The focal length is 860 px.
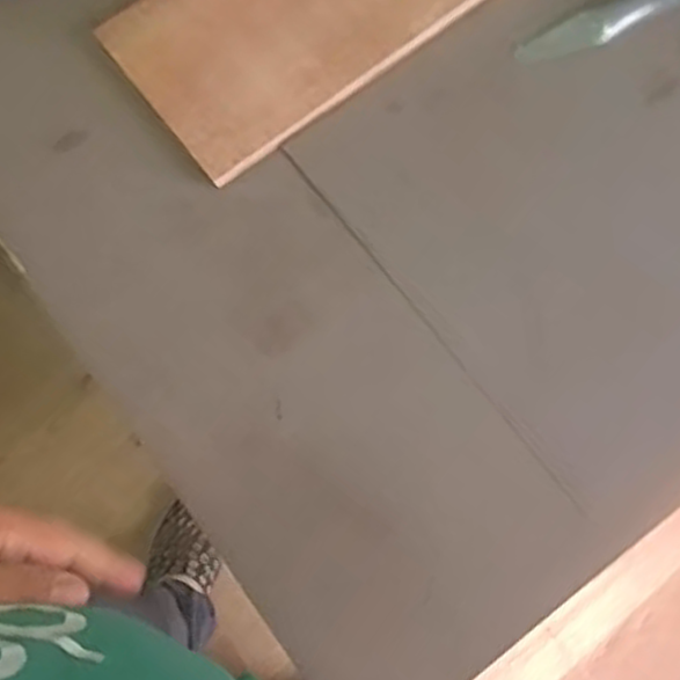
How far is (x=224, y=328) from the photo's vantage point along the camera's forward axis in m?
0.75

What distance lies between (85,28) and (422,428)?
0.49 m

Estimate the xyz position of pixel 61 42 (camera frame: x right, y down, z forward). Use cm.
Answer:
(-26.0, -27.9, 81.2)

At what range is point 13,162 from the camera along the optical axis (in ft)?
2.59

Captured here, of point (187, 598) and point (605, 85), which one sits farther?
point (187, 598)

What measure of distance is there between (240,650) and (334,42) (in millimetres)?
842

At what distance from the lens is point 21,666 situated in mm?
310

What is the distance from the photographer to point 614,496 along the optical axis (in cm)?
70.2

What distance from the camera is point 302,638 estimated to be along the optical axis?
2.317 feet

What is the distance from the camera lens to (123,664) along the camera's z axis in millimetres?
344

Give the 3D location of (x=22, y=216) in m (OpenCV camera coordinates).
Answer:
(-0.282, -0.110, 0.774)

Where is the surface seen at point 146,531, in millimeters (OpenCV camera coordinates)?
(-283, 280, 1273)

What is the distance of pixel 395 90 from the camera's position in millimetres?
783

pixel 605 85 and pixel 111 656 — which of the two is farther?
pixel 605 85

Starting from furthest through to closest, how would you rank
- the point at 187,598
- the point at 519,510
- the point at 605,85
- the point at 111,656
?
1. the point at 187,598
2. the point at 605,85
3. the point at 519,510
4. the point at 111,656

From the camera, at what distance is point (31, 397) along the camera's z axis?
4.524 ft

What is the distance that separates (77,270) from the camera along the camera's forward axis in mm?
756

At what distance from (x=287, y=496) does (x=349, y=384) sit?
11.1 centimetres

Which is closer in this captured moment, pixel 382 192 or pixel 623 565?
pixel 382 192

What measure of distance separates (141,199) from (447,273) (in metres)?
0.28

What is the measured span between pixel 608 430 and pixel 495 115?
0.30m

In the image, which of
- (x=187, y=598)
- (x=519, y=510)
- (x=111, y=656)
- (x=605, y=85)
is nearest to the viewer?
(x=111, y=656)

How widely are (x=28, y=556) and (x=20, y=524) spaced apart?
16 millimetres
